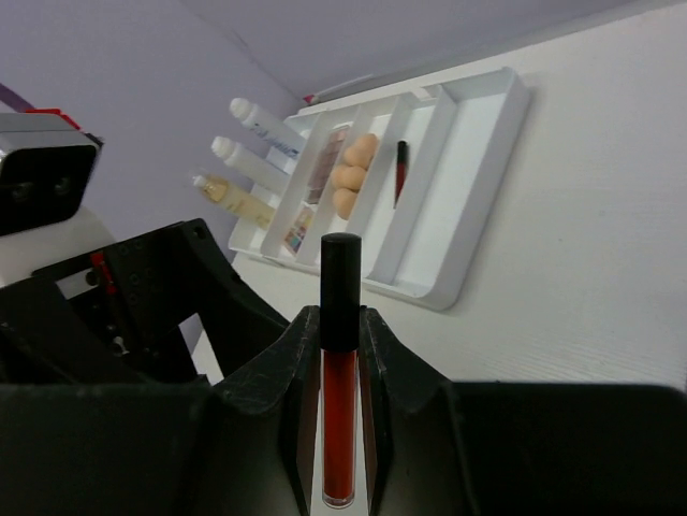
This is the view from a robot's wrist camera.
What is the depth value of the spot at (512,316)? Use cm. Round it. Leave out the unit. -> 37
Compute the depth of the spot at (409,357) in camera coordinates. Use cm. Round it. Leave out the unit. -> 10
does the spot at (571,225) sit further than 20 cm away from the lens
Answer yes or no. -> Yes.
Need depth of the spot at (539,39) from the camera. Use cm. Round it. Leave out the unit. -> 50
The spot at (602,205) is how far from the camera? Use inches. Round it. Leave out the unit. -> 14
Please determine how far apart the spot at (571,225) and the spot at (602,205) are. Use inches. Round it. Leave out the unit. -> 1
